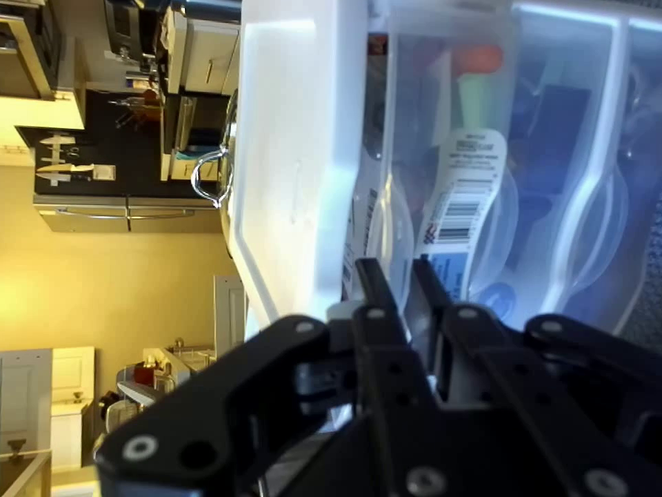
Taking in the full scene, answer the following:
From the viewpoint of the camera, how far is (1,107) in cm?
253.2

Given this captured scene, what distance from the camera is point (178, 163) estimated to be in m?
2.66

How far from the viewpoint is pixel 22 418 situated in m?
1.91

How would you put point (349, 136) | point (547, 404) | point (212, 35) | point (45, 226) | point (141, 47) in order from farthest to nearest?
point (45, 226) > point (141, 47) > point (212, 35) > point (349, 136) > point (547, 404)

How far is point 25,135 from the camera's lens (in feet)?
9.19

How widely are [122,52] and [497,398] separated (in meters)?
2.84

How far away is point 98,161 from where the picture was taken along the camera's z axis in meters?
2.86

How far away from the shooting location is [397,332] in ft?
0.40

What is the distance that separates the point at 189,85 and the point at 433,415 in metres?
2.06

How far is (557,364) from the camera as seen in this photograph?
0.12m

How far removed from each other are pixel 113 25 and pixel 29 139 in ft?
3.04

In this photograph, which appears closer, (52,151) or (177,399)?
(177,399)

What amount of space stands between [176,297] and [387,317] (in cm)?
341.5

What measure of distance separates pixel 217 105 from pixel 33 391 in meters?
1.36

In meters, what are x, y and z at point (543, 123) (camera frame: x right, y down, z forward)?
(0.087, -0.052, 0.213)

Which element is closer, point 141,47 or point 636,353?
point 636,353

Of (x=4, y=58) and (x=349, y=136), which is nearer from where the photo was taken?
(x=349, y=136)

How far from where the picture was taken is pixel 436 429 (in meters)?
0.08

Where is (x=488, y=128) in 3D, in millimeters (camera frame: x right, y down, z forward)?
(61, -47, 201)

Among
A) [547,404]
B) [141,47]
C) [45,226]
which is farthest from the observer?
[45,226]

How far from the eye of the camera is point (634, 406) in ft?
0.35

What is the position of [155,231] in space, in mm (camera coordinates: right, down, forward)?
(-1169, -112, 3311)

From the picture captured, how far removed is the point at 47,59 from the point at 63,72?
243 mm
